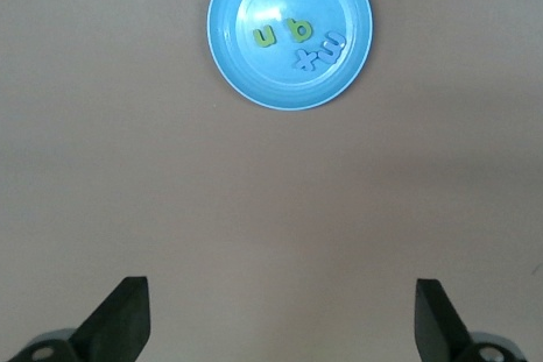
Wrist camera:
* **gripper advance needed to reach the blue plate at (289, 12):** 16 inches
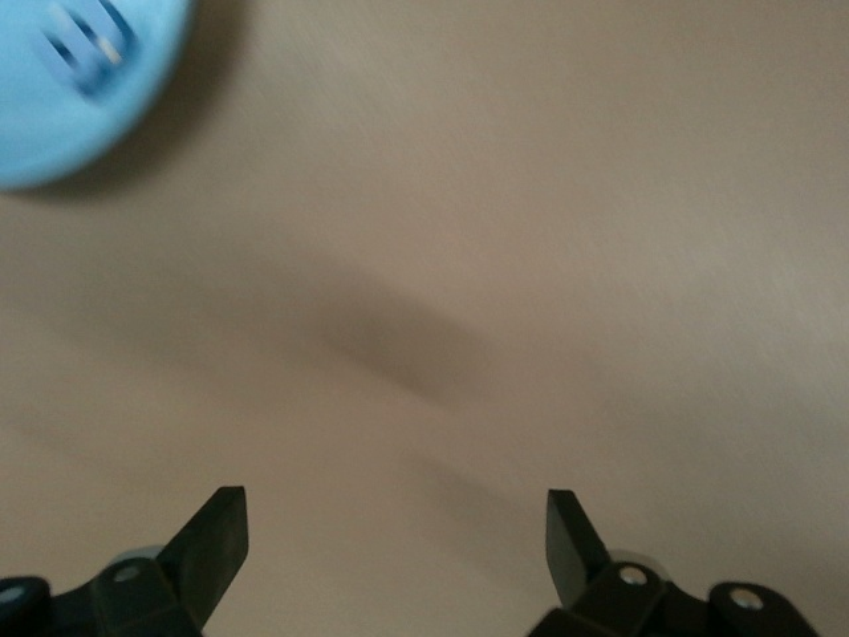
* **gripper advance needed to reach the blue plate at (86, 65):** 2 inches
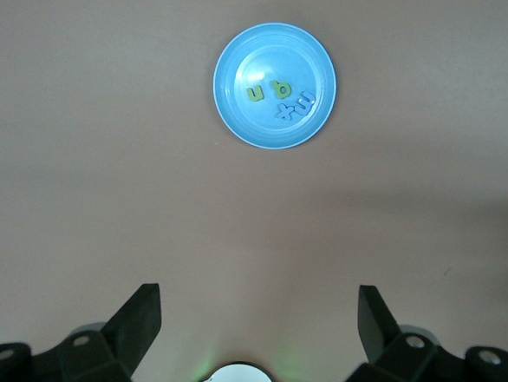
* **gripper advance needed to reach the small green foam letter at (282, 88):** 16 inches
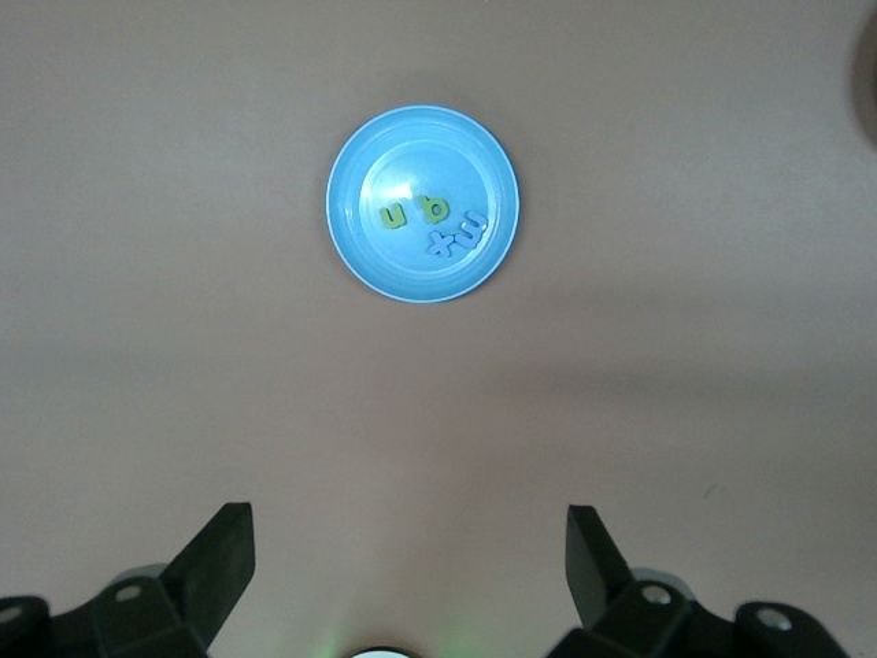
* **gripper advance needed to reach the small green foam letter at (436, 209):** 16 inches
